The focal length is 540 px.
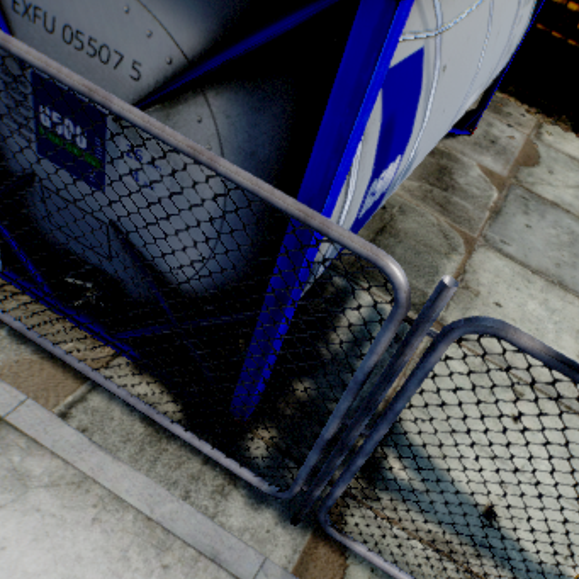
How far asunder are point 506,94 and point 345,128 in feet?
31.2

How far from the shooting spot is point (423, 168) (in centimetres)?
742

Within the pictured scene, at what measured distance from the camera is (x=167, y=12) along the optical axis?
2.54 meters

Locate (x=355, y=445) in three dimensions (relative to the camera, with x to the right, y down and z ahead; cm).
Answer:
(51, 118, 400)

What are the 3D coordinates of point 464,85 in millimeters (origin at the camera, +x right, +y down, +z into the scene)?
(1567, -1792, 4837)

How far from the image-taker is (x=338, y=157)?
2.34 m

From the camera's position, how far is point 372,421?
13.8ft

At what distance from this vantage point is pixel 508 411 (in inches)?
183

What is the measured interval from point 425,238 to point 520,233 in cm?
158

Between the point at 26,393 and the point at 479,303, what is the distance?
4.27 metres

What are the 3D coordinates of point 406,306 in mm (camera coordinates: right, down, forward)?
(470, 72, 2120)

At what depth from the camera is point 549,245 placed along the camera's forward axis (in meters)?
6.89

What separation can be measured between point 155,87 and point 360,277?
3159 millimetres

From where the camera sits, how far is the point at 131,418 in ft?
12.2

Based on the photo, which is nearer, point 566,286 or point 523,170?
point 566,286

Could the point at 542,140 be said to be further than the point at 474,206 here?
Yes

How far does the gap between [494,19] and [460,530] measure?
4.47 metres

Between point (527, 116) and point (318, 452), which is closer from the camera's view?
point (318, 452)

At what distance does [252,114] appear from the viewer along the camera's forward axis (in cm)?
263

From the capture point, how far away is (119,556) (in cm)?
309

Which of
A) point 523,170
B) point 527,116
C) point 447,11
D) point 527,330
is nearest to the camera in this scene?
point 447,11

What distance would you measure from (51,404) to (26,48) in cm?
221

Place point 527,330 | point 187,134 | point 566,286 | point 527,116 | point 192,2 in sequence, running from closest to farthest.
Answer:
point 192,2 < point 187,134 < point 527,330 < point 566,286 < point 527,116
